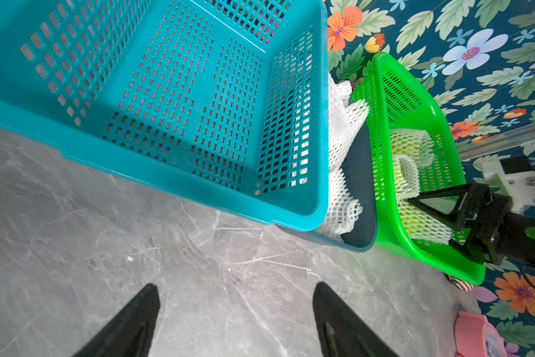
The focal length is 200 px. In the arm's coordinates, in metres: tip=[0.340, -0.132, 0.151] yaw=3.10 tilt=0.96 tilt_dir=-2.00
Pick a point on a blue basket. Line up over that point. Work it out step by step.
Blue basket: pixel (155, 172)
Where the gripper would land: (177, 279)
Offset right in the image ~ -0.044 m
Offset up in the image ~ 0.062 m
Image right, in the arm's axes = (cos(yaw), sin(yaw)) = (cos(3.10), sin(3.10)) = (-0.999, 0.042)
Image up, in the arm's axes = (-sin(yaw), cos(yaw)) = (-0.042, -0.999)
Move = offset right * image right + offset up * image up = -0.044 * (-0.999, 0.042) + 0.062 * (-0.042, -0.999) = (0.041, -0.064) m
Goal = tip + move = (0.340, -0.132) + (0.041, -0.064) = (0.381, -0.196) m
Distance to move = sqrt(0.041**2 + (-0.064)**2) = 0.076 m
Lined up before the move (within 0.02 m)? 0.076 >= 0.02, so no
